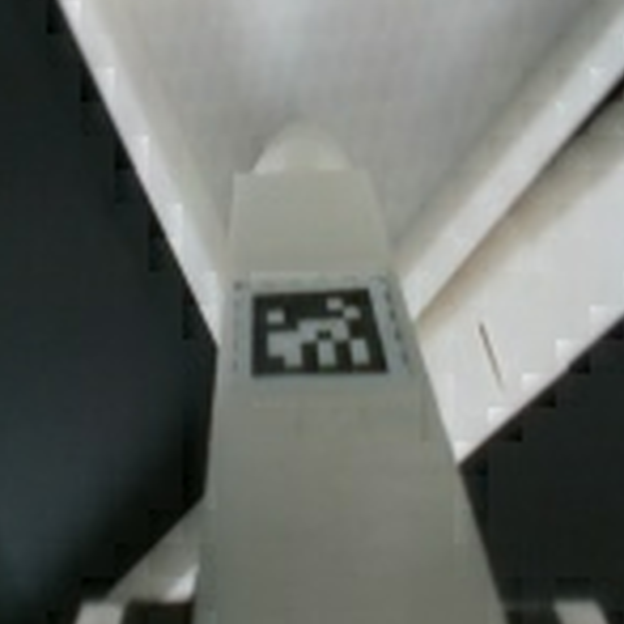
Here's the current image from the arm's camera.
the point at (447, 333) depth from viewpoint:
7 inches
range the point at (384, 61) to the point at (549, 520):
4 inches
depth of the point at (549, 520):
8 inches
distance camera to the point at (57, 477):
8 inches
distance the point at (125, 418) to the point at (57, 477):
1 inch
